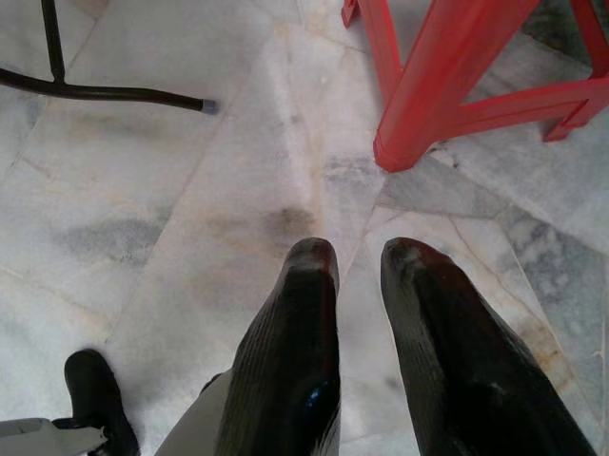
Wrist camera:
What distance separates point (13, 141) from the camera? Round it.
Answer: 29 in.
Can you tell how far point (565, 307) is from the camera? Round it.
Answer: 26 in.
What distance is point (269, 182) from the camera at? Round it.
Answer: 27 in.
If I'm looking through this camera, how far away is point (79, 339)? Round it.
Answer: 26 in.
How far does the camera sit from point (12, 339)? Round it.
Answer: 26 in.
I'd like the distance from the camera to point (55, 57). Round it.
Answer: 23 in.
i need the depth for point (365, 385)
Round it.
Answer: 25 in.
